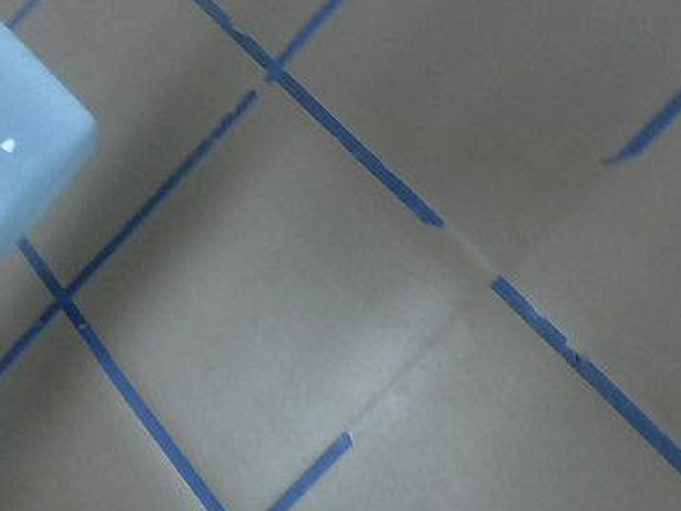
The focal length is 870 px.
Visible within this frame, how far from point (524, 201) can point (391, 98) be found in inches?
4.73

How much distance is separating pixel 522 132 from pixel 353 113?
11.9cm

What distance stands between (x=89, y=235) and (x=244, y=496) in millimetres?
232

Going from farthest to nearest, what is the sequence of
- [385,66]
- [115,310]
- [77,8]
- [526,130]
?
1. [77,8]
2. [115,310]
3. [385,66]
4. [526,130]

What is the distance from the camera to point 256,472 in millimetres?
553

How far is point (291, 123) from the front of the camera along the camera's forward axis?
608 mm

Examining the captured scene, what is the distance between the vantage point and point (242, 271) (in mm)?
595

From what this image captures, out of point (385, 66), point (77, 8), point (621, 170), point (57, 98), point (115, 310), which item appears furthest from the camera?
point (77, 8)

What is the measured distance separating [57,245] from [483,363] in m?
0.340

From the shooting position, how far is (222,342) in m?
0.587

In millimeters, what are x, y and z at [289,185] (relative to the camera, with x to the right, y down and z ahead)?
(-34, -48, 596)

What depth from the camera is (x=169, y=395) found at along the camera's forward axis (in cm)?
59.3

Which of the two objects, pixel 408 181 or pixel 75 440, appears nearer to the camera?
pixel 408 181

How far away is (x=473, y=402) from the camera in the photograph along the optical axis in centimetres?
50.4

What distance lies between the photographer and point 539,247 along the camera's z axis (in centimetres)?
51.3

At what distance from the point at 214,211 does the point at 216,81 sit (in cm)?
10.0

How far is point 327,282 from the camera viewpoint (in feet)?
1.859

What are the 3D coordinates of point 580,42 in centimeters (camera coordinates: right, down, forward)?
(14.9, -13.2, 53.5)

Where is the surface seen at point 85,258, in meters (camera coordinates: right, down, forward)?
(-0.186, 0.002, 0.651)

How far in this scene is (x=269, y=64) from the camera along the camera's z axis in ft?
2.062

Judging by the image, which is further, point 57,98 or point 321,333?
point 321,333

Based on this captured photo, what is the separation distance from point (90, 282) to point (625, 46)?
0.402 meters

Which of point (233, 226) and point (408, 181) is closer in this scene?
point (408, 181)
